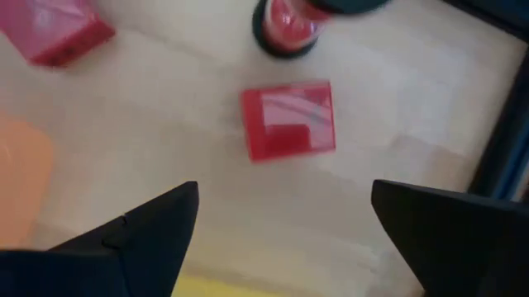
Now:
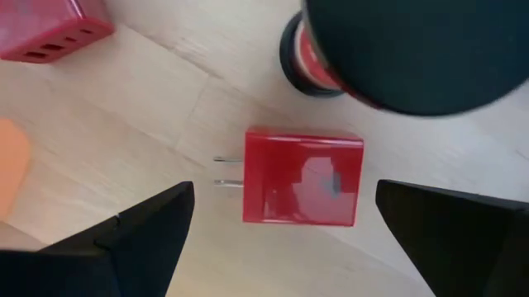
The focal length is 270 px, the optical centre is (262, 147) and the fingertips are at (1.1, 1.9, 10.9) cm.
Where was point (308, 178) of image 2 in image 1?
[295, 117]
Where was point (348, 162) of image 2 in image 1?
[321, 98]
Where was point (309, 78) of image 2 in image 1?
[282, 43]
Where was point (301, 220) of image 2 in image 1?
[297, 152]
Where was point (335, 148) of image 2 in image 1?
[309, 90]
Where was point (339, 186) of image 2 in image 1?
[319, 118]
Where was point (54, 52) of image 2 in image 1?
[68, 56]
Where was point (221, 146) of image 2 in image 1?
[222, 112]
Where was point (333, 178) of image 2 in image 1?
[314, 113]
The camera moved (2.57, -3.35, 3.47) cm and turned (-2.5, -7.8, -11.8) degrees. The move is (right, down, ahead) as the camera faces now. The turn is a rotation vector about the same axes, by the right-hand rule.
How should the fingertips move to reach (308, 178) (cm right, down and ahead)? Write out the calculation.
In image 1: (295, 117)
Lens distortion: small
Corrected for the turn = (295, 117) rotated by (2.5, 7.8, 11.8) degrees = (340, 116)
Parallax in y = 116 - 178 = -62 px
Pixels from centre = 116 - 147 = -31 px
Depth = (focal length * move down - pixels from centre * move ahead) / parallax = (270 * (-3.35) - (-31) * 3.47) / (-62) = (-904.5 - (-107.57)) / (-62) = -796.93 / (-62) = 12.9 cm
Right of the camera = (x - centre x) * depth / focal length = (308 - 262) * 12.9 / 270 = 2.2 cm
Down from the camera = (y - centre y) * depth / focal length = (178 - 147) * 12.9 / 270 = 1.5 cm
Offset = (right, down, depth) - fingertips = (2.2, 1.5, 12.9) - (1.1, 1.9, 10.9) = (1.1, -0.4, 2.0) cm
Would the fingertips close on that exact spot? no
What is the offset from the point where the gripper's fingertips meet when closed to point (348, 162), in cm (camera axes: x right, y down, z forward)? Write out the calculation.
In image 1: (321, 98)
Lens distortion: small
Corrected for the turn = (321, 98) rotated by (2.5, 7.8, 11.8) degrees = (372, 101)
Parallax in y = 101 - 162 = -61 px
Pixels from centre = 101 - 147 = -46 px
Depth = (focal length * move down - pixels from centre * move ahead) / parallax = (270 * (-3.35) - (-46) * 3.47) / (-61) = (-904.5 - (-159.62)) / (-61) = -744.88 / (-61) = 12.2 cm
Right of the camera = (x - centre x) * depth / focal length = (348 - 262) * 12.2 / 270 = 3.9 cm
Down from the camera = (y - centre y) * depth / focal length = (162 - 147) * 12.2 / 270 = 0.7 cm
Offset = (right, down, depth) - fingertips = (3.9, 0.7, 12.2) - (1.1, 1.9, 10.9) = (2.8, -1.2, 1.3) cm
Would the fingertips close on that exact spot? no
